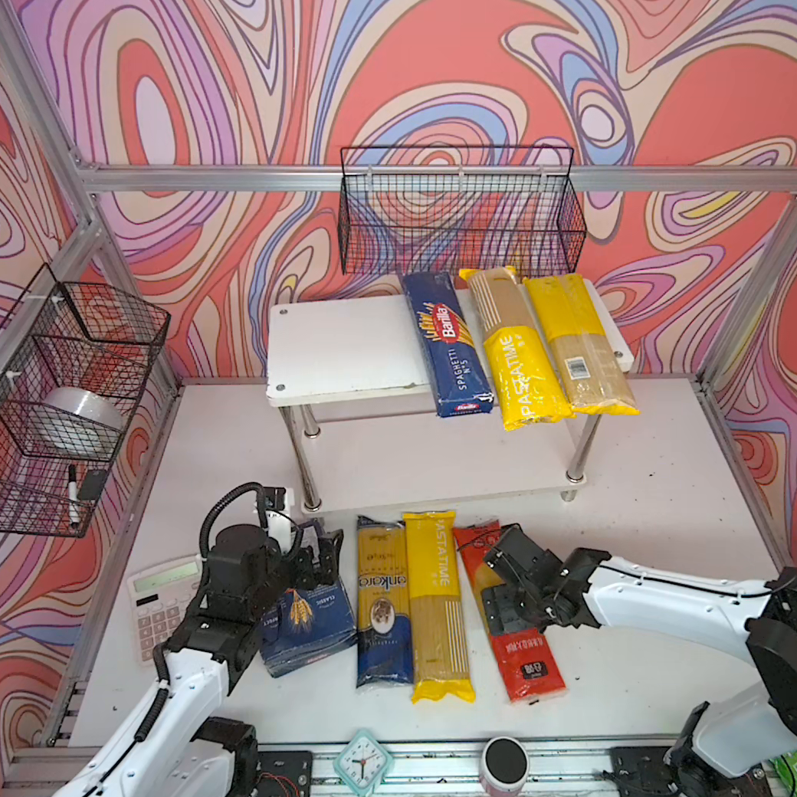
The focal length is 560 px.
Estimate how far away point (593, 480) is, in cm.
106.9
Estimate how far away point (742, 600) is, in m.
0.493
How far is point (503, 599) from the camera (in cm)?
79.9
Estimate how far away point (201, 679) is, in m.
0.548
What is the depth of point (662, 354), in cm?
125.3
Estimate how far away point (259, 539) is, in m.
0.653
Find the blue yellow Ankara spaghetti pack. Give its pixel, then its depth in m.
(385, 624), 0.868 m
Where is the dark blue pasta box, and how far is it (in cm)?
(300, 627), 81.8 cm
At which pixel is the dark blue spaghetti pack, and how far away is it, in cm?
(460, 376), 69.9 cm
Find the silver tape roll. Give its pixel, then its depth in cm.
(109, 413), 74.8 cm
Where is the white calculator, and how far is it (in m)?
(160, 595), 0.889 m
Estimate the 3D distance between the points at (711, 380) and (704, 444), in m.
0.206
